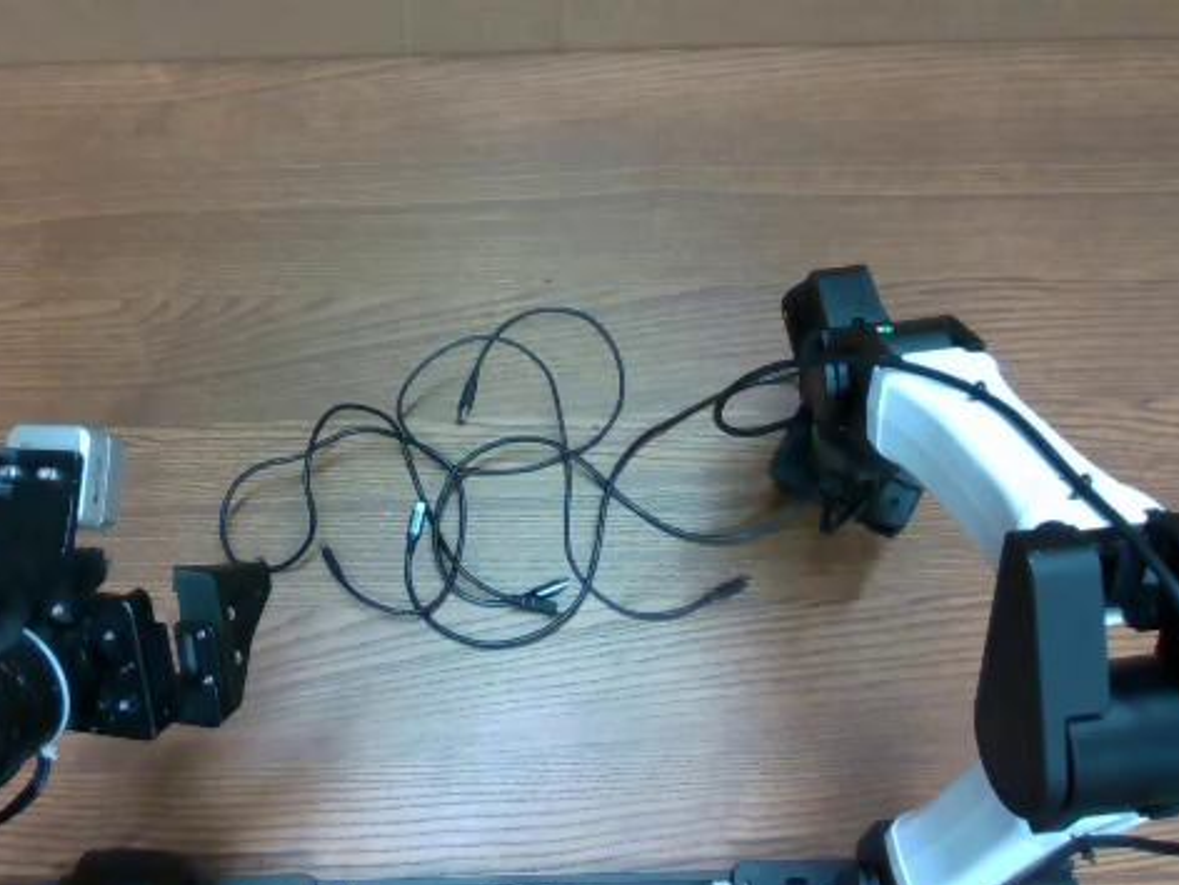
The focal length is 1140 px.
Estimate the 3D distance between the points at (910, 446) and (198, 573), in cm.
37.8
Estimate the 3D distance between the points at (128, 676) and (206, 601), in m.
0.04
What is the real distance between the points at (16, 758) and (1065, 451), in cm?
47.7
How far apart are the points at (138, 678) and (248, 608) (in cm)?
7.6
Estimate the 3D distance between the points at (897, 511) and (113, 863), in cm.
56.8
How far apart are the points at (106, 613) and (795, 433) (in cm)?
54.8
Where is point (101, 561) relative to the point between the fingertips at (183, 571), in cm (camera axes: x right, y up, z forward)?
-4.6, 0.3, 1.5
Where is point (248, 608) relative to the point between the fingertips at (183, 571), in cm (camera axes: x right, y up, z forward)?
3.9, -1.3, -3.8
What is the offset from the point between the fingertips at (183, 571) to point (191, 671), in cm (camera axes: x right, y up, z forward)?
2.4, -3.3, -8.8
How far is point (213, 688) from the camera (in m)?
0.48
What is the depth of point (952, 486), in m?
0.57
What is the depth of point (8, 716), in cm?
42.3
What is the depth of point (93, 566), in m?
0.58
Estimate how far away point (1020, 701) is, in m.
0.48
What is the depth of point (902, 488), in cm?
80.2
